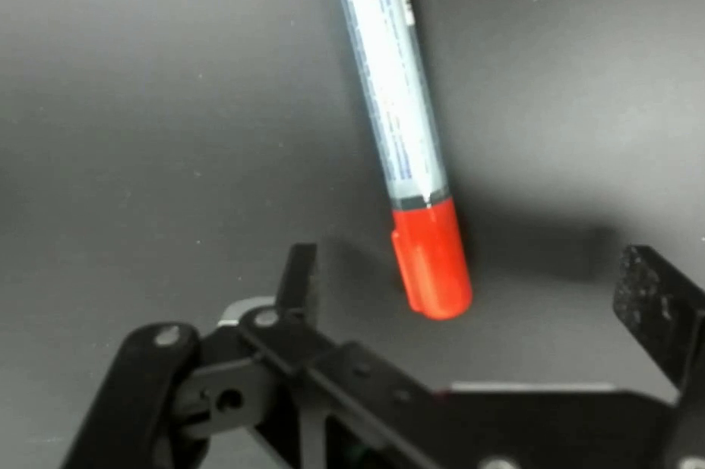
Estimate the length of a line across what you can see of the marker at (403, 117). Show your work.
Real size ≈ 1.7 cm
Opposite edges: (372, 124), (431, 111)
Apparent size = √((431 - 372)² + (124 - 111)²) = 60 px
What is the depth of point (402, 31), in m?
0.15
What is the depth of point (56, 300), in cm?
19.3
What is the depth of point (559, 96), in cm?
16.3
